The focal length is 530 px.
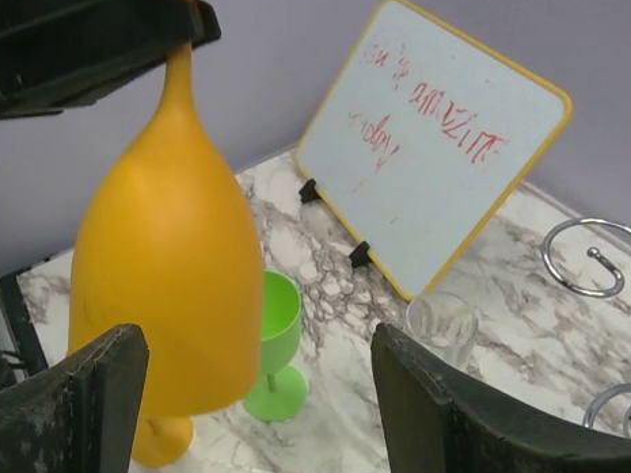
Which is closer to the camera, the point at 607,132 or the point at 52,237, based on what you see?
the point at 607,132

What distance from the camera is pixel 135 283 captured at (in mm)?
186

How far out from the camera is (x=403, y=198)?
2.239 feet

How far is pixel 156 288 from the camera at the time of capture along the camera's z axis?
0.19m

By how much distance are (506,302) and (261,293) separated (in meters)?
0.53

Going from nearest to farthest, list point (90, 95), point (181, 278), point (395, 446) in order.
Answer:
1. point (395, 446)
2. point (181, 278)
3. point (90, 95)

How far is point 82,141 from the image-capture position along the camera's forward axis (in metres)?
0.74

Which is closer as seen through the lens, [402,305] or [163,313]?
[163,313]

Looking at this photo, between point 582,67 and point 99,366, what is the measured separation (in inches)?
28.44

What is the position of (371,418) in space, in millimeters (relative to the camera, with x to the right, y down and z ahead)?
(60, 199, 576)

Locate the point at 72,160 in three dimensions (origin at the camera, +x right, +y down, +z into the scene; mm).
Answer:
(-349, -109, 745)

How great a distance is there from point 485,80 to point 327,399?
400 mm

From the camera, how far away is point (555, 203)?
2.616ft

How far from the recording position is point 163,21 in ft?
0.60

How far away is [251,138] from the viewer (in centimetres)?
92.5

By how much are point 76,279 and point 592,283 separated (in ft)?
2.17

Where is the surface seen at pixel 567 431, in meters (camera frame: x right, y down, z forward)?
(0.034, 0.026, 0.072)

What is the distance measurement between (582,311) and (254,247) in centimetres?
57.4

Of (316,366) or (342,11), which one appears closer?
(316,366)

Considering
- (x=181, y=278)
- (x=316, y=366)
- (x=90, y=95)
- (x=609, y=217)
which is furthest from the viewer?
(x=609, y=217)

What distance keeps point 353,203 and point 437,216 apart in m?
0.14

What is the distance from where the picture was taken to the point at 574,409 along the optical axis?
0.57 metres

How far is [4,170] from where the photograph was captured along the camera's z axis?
0.69m
